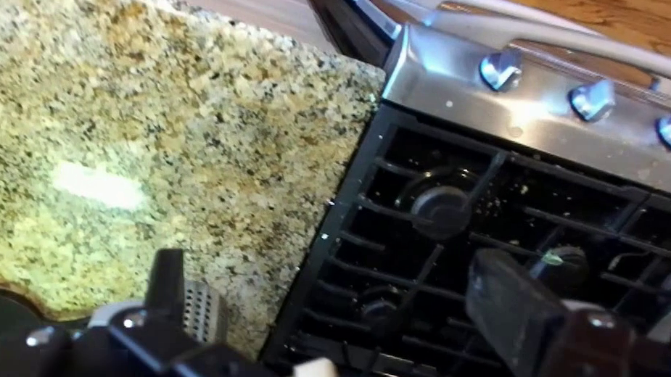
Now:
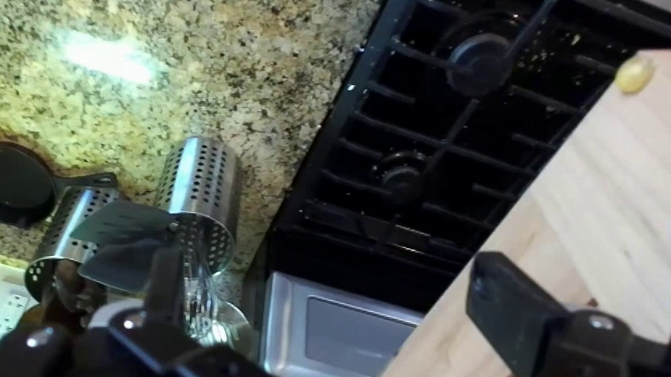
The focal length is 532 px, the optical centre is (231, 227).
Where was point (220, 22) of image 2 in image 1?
[201, 182]
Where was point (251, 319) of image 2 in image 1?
out of view
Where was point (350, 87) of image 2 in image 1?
[323, 235]
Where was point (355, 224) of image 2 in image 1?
[337, 355]
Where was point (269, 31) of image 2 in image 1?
[246, 189]
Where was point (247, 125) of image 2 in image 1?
[229, 268]
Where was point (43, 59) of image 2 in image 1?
[36, 215]
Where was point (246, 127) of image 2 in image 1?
[229, 271]
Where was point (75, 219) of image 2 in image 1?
hidden
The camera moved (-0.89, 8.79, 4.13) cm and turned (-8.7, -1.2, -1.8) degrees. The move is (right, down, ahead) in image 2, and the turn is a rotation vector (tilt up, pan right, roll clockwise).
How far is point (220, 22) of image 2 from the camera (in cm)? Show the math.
Match in image 1: (201, 182)
Lens distortion: small
With the camera's turn undone = (201, 182) rotated by (8.7, 1.2, 1.8) degrees = (214, 98)
Shift in y = 98 - 22 = 76 px
Pixels from centre = 98 - 227 = -129 px
Depth = (focal length · move down - pixels from centre · move ahead) / shift = (532 · 8.79 - (-129) · 4.13) / 76 = (4676.28 - (-532.77)) / 76 = 5209.05 / 76 = 68.5 cm
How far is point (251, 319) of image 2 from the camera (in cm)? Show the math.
Match in image 1: out of view, so can't triangulate
Depth ≈ 80.5 cm
